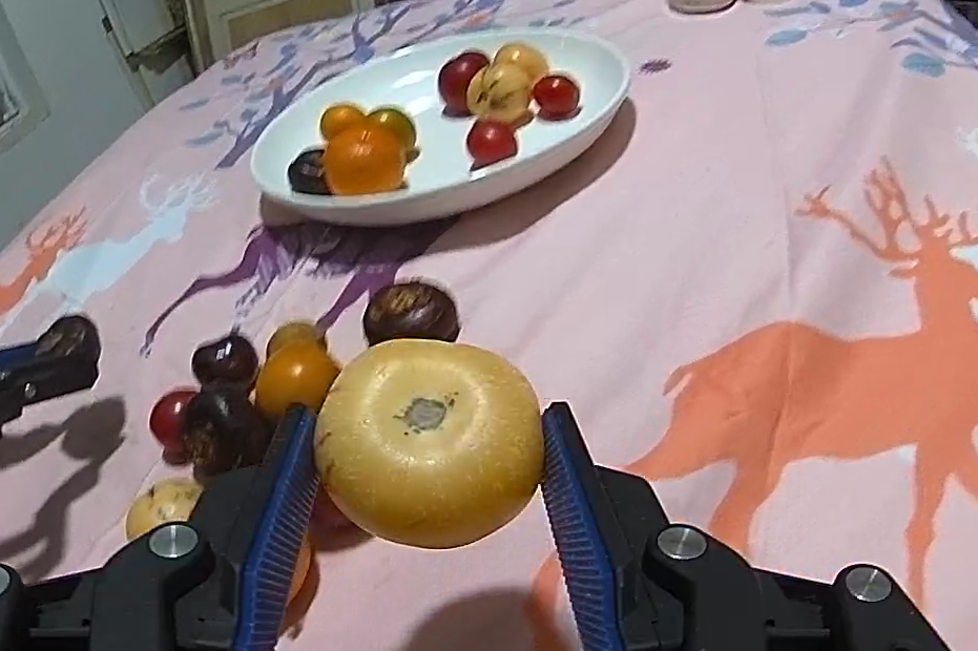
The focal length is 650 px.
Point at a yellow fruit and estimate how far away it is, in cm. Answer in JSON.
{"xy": [429, 434], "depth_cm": 11.1}
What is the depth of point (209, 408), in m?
0.233
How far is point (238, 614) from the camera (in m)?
0.066
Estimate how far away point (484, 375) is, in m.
0.119
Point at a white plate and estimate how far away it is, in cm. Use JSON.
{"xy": [440, 188], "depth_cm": 31.5}
